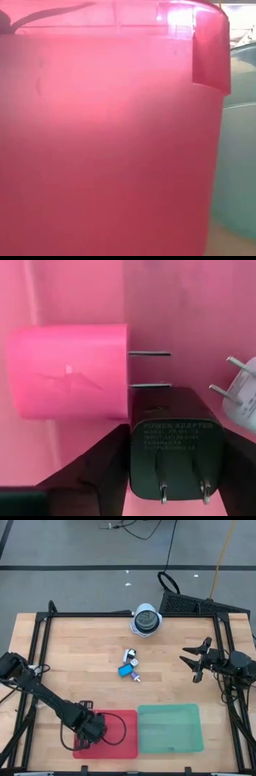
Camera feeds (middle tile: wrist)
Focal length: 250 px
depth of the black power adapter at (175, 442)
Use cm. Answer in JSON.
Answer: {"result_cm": 8.2}
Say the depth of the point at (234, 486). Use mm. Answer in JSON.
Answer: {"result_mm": 78}
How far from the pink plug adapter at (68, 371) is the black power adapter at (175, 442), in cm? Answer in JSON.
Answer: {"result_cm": 4.3}
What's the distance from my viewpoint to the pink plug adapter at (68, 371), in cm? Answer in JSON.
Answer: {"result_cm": 8.1}
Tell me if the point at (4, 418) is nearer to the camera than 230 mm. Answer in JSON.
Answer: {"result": true}
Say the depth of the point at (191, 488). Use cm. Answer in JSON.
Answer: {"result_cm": 8.7}
